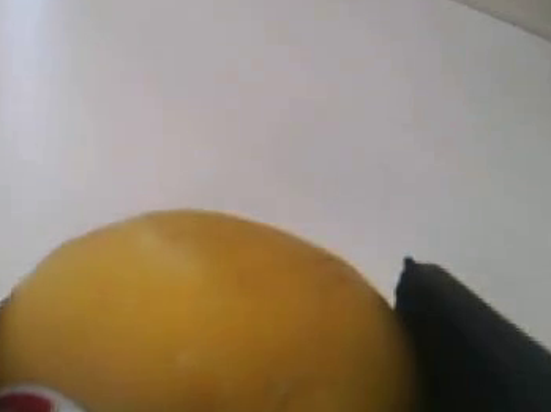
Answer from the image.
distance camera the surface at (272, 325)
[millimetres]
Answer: Approximately 92 millimetres.
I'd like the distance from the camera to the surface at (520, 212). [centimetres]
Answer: Approximately 47.5 centimetres.
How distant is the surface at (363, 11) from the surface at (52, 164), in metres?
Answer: Approximately 0.294 metres.
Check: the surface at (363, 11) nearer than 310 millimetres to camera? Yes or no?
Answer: No.
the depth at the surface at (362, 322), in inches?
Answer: Approximately 4.0 inches.
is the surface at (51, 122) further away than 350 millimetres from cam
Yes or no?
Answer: Yes.
